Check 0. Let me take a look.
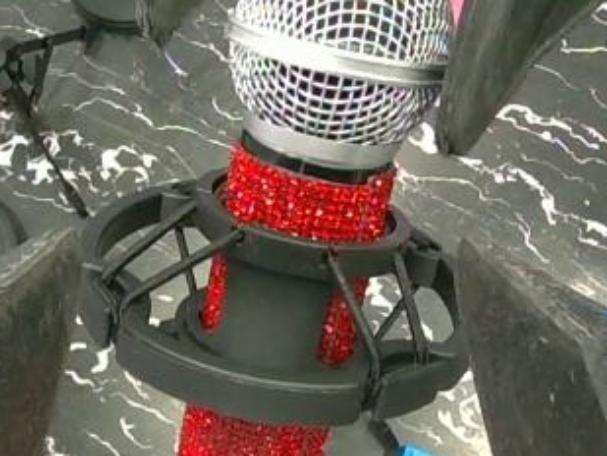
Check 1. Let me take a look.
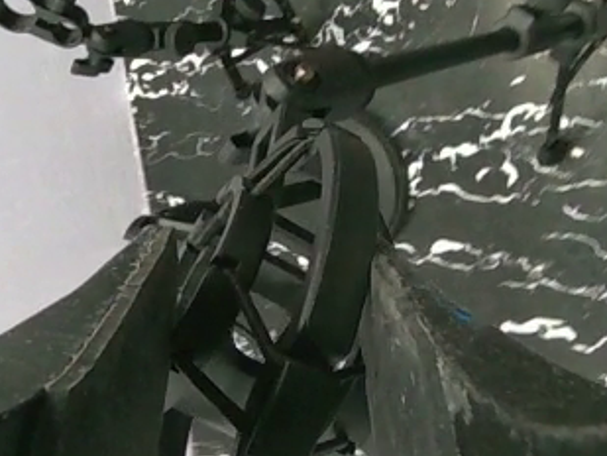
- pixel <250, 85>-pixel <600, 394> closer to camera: Pixel <600, 394>
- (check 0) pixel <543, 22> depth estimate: 0.162 m
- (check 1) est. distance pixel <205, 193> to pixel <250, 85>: 0.125 m
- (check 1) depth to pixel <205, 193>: 0.727 m
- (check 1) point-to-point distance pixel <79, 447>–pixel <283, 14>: 0.544 m
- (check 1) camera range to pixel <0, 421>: 0.053 m
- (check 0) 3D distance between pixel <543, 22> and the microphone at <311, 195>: 0.062 m
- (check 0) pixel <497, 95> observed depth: 0.155 m
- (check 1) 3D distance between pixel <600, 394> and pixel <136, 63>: 0.723 m
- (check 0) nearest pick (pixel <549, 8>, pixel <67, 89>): Pixel <549, 8>
